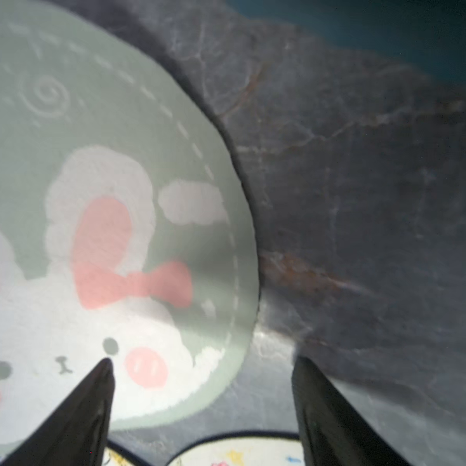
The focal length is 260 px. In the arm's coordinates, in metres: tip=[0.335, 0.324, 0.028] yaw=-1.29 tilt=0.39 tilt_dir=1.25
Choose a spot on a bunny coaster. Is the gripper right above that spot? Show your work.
Bunny coaster: pixel (30, 242)
Spot straight below the gripper: (211, 354)
Error right in the picture ≈ -0.067 m
Error up in the picture ≈ 0.043 m
Picture right, in the arm's axes = (cos(yaw), sin(yaw)) = (cos(-1.29), sin(-1.29)) = (0.277, -0.961)
Picture up, in the arm's axes = (-sin(yaw), cos(yaw)) = (0.961, 0.277)
Move = error right · picture right + error up · picture up = -0.067 · (0.277, -0.961) + 0.043 · (0.961, 0.277) = (0.023, 0.076) m
Target = tip + move = (0.335, 0.324) + (0.023, 0.076) = (0.358, 0.400) m
Distance to move = √(0.023² + 0.076²) = 0.079 m
Lined up (within 0.02 m)? 0.079 ≥ 0.02, so no
